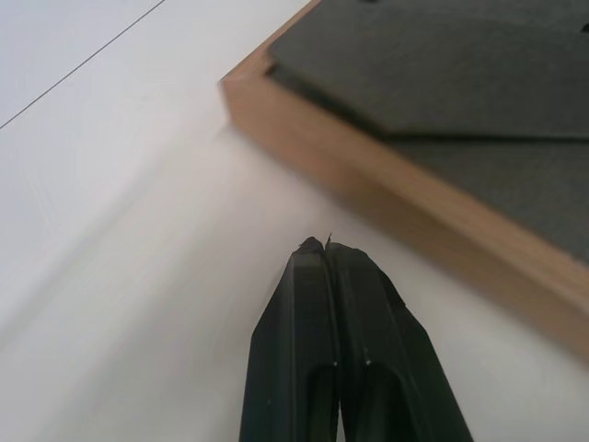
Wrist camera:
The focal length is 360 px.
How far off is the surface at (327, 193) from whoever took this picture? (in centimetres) 11.7 centimeters
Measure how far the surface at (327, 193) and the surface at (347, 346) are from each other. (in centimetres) 6.4 centimeters
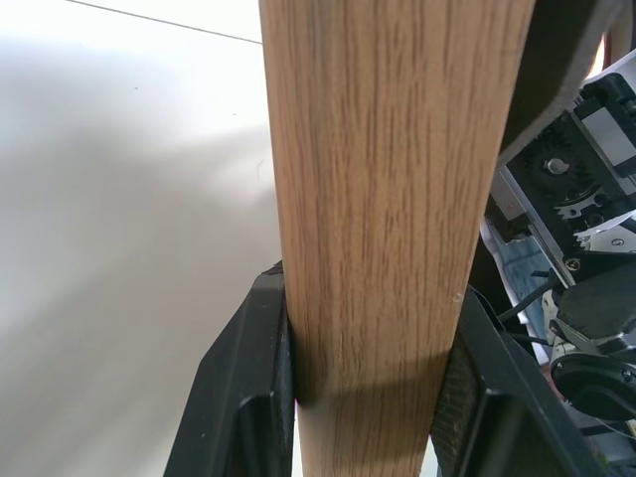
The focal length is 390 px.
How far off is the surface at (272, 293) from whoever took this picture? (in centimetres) 7.4 centimeters
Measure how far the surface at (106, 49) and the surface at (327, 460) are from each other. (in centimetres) 29.7 centimeters
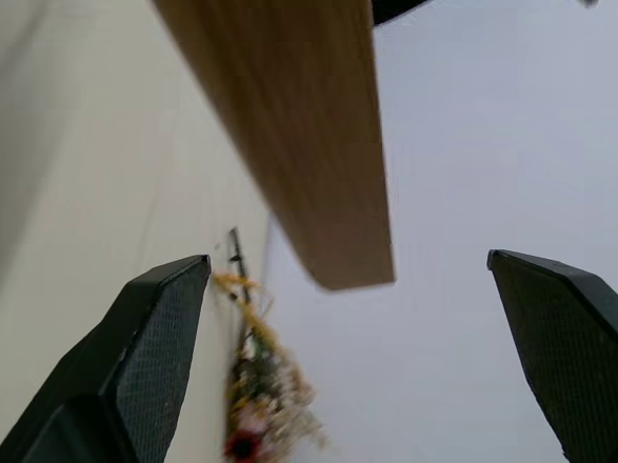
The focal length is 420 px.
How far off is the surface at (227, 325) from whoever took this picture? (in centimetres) 50.1 centimeters
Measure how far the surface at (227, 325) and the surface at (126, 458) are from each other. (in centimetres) 45.1 centimeters
